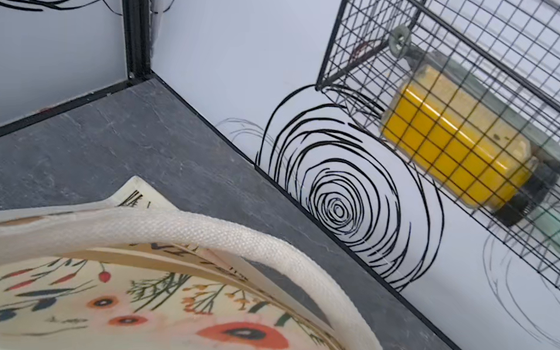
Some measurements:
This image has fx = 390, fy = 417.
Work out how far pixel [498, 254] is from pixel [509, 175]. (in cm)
27.8 centimeters.
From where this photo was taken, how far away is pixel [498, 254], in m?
0.452 meters.
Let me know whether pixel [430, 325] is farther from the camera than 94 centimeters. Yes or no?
No.
